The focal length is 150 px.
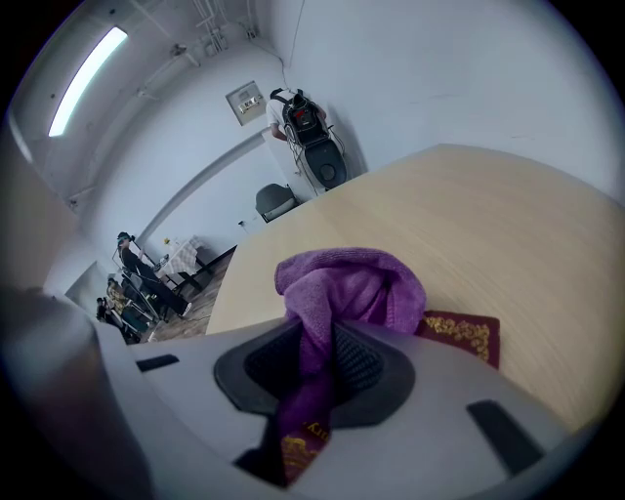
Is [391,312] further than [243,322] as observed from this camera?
No

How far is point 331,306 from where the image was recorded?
0.100 m

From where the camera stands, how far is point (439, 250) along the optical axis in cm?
16.0

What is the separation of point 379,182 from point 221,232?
108.13 inches

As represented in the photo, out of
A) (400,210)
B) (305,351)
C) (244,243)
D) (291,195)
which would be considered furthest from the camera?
(291,195)

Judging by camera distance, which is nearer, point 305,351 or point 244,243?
point 305,351

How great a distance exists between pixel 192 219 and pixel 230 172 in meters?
1.101

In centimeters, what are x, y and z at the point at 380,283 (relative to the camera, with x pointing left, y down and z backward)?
(-5.1, 3.1, -10.9)

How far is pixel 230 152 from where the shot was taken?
71.12 inches

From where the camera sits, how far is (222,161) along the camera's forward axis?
183.7cm

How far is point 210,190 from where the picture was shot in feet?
6.551

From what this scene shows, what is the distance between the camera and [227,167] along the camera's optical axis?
189.8 centimetres

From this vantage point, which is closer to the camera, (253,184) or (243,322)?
(243,322)

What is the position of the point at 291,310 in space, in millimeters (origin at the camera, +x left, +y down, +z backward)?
(17, 45, -96)

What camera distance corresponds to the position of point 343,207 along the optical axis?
36.5 centimetres

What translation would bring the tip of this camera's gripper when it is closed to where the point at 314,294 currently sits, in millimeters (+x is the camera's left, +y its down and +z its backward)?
(-6, -19, 9)

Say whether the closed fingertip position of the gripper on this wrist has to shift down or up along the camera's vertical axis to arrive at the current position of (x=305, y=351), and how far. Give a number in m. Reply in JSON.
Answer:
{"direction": "down", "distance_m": 0.021}

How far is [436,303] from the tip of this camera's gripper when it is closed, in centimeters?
13.2

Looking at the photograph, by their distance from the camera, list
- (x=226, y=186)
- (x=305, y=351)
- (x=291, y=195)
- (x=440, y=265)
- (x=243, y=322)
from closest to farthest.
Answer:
(x=305, y=351)
(x=440, y=265)
(x=243, y=322)
(x=291, y=195)
(x=226, y=186)

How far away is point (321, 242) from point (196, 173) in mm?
2667

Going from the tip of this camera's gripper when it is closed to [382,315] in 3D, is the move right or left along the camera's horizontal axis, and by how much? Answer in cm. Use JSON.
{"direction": "right", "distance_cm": 6.1}

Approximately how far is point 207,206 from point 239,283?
100.75 inches

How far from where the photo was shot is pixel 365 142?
3.388 ft

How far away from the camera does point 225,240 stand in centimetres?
246.1

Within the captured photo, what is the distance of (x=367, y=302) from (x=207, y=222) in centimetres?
291.0

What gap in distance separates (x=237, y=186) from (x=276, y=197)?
1.067 m

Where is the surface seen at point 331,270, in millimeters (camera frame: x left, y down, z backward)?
(-12, 19, -109)
